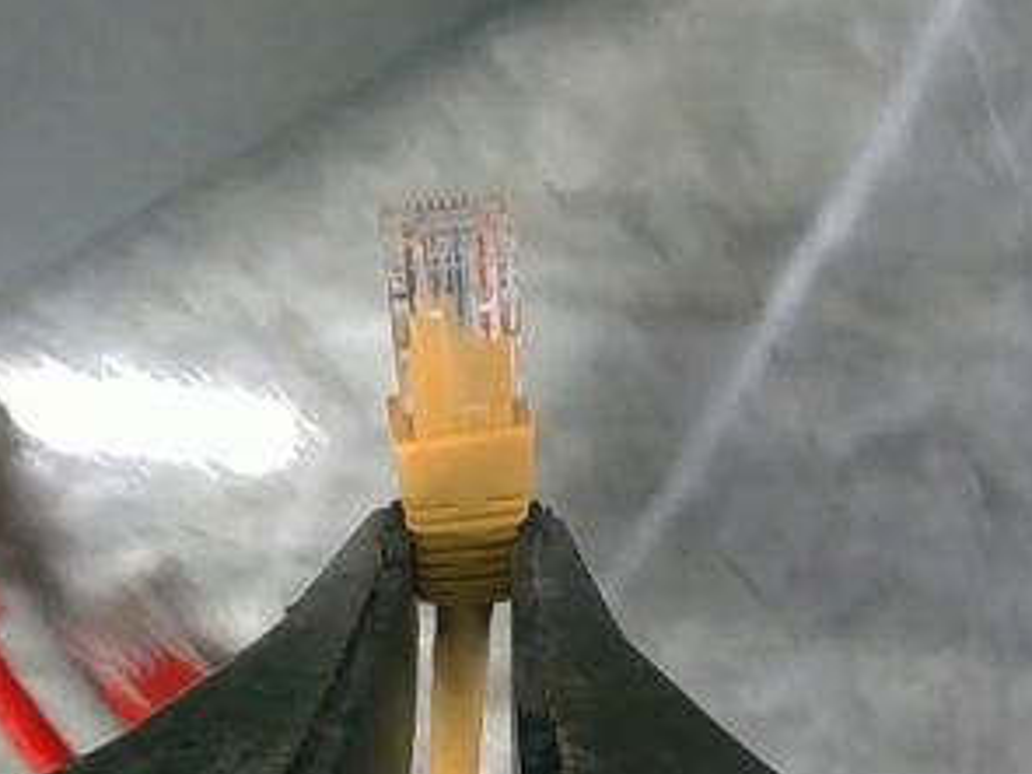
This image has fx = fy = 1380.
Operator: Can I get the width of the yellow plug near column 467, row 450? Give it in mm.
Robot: It measures about 13 mm.
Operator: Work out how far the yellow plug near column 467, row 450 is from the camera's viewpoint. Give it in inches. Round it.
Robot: 5 in, roughly.
